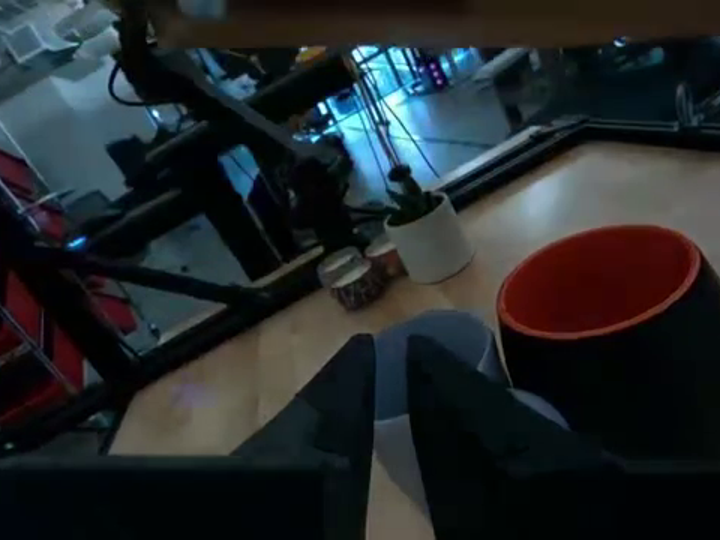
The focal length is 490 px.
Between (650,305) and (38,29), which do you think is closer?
(650,305)

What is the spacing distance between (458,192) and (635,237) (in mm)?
482

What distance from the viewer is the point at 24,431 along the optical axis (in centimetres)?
70.9

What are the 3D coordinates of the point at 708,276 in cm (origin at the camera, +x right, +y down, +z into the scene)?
(13.5, 0.3, 19.2)

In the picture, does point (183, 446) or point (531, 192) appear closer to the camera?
point (183, 446)

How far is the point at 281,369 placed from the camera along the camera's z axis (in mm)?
535

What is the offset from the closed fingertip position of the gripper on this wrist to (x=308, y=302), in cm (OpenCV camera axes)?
(-7.7, 2.5, 55.1)

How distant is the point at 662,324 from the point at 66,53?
500.2 centimetres

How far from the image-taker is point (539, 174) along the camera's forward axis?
687 mm

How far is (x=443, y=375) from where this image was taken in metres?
0.08

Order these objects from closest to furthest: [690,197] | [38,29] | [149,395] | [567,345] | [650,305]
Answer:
1. [567,345]
2. [650,305]
3. [690,197]
4. [149,395]
5. [38,29]

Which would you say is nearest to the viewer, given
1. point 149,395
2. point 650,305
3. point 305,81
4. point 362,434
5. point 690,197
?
point 362,434

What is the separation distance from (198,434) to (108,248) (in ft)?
1.89

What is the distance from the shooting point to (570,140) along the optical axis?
2.389 feet

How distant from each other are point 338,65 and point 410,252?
540 mm

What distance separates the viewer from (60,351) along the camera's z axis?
8.263ft

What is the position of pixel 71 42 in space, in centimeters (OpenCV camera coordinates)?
(-244.4, -192.1, 401.3)

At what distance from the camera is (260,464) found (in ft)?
0.12

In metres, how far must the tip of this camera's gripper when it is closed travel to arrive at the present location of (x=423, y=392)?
0.02

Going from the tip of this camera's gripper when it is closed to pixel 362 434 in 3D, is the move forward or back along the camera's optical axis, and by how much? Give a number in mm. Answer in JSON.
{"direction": "back", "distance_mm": 44}

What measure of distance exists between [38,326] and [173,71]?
2.40 m

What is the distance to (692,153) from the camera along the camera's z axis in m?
0.54

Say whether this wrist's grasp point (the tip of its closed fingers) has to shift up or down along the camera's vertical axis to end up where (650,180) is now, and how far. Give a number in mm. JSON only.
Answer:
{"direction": "up", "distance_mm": 115}

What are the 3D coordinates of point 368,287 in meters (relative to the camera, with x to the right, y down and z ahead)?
(0.009, 0.020, 0.566)

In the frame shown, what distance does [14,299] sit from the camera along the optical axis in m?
2.38

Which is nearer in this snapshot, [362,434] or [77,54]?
[362,434]

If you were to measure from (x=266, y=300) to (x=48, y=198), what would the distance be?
9.351 ft
